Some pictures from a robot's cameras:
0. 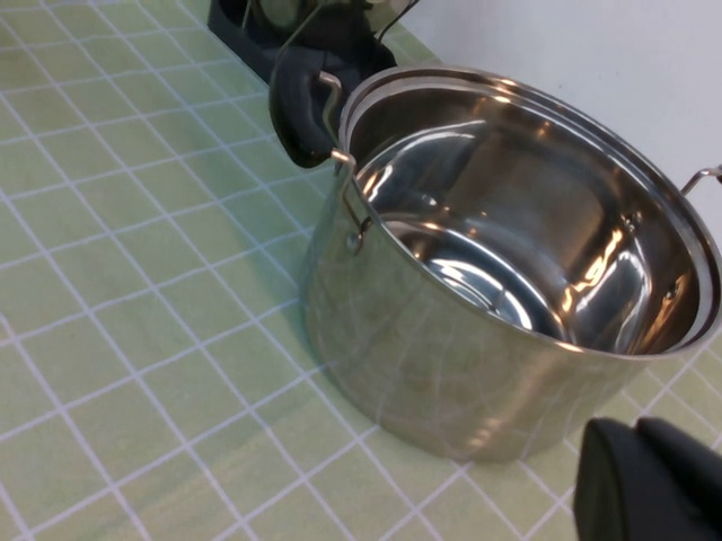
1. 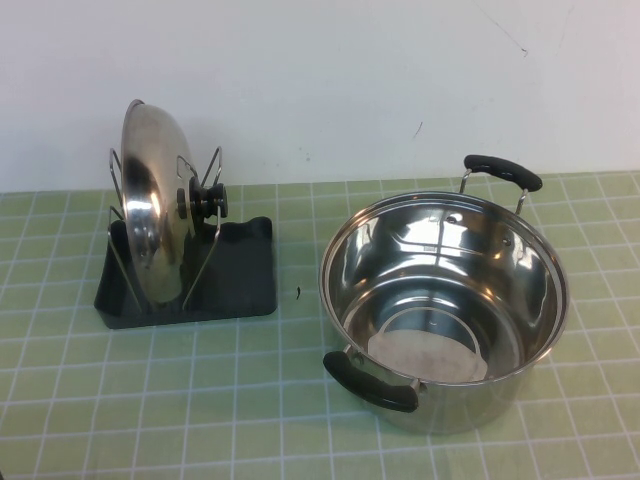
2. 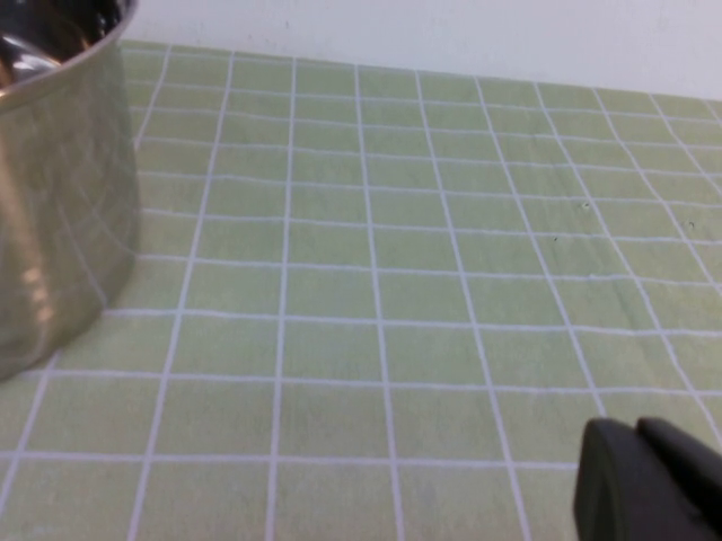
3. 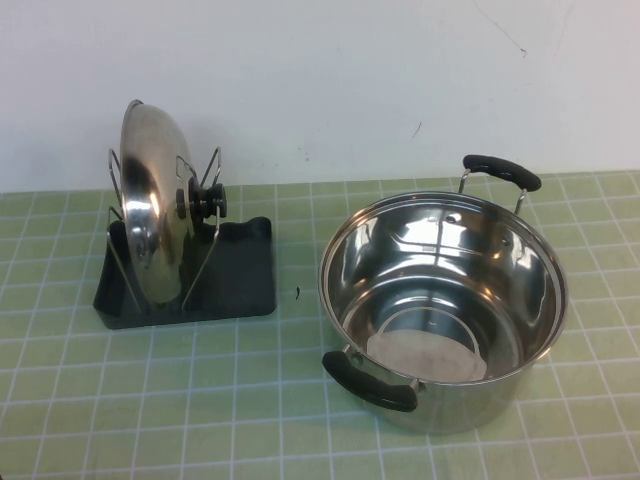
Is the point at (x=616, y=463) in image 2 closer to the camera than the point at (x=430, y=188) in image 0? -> yes
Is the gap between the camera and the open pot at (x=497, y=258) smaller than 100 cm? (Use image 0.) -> yes
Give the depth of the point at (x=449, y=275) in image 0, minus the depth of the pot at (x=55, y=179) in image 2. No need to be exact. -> 25 cm
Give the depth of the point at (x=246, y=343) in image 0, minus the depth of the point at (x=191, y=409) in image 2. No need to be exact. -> 11 cm
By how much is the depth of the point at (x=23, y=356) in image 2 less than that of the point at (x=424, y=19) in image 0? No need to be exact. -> 46 cm
